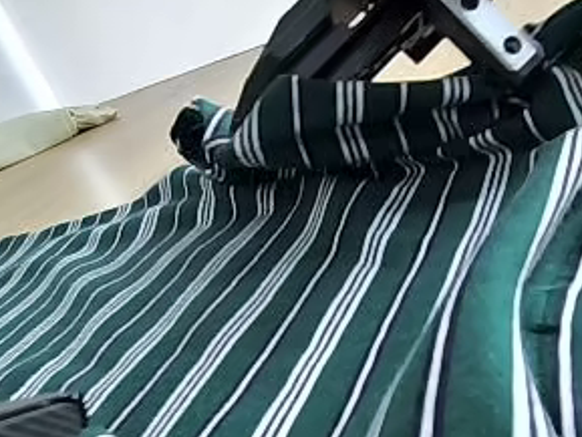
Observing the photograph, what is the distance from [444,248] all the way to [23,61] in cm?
95.7

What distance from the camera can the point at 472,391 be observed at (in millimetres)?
114

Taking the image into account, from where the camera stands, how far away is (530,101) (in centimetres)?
23.3

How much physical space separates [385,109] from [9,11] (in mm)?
886

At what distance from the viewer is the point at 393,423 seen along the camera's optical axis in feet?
0.395

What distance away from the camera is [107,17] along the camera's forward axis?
962 mm

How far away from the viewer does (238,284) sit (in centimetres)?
23.3

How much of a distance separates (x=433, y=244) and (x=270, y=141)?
0.316 feet

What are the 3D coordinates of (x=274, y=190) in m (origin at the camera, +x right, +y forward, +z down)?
(-0.007, 0.288, -0.012)

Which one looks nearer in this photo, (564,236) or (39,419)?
(39,419)

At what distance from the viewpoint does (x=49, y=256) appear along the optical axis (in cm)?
35.2

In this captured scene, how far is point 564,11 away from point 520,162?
59mm

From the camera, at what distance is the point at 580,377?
0.388 ft

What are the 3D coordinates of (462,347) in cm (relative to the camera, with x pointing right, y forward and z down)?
(3.7, 12.7, 2.8)

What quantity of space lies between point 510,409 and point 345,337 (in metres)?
0.071

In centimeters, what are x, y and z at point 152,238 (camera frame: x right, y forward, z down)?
(-6.8, 31.4, 1.1)

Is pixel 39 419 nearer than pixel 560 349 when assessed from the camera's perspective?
Yes

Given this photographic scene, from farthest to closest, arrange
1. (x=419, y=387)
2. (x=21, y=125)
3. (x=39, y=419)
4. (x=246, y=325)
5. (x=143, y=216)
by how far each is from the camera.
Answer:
1. (x=21, y=125)
2. (x=143, y=216)
3. (x=246, y=325)
4. (x=419, y=387)
5. (x=39, y=419)

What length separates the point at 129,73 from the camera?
39.09 inches

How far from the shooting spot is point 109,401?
0.194 m

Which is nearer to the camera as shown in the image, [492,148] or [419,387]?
[419,387]

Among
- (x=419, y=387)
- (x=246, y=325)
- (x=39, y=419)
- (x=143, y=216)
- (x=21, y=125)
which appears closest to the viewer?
(x=39, y=419)
